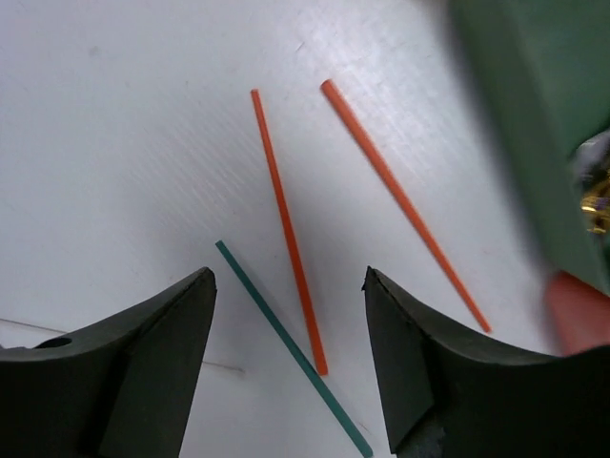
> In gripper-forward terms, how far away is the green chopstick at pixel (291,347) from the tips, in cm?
Estimated 2 centimeters.
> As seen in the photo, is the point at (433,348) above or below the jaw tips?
In the photo, the point at (433,348) is below the jaw tips.
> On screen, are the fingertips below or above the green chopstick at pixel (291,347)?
In the picture, the fingertips are above the green chopstick at pixel (291,347).
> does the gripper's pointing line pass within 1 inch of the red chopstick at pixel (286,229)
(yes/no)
No.
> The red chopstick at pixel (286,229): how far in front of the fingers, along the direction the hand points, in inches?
Close to 3 inches.
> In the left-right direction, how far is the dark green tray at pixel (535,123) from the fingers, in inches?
Maybe 4 inches to the right.
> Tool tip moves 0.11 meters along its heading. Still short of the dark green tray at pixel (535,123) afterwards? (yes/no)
No.
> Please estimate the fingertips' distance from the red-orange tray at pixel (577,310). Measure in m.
0.17 meters away.
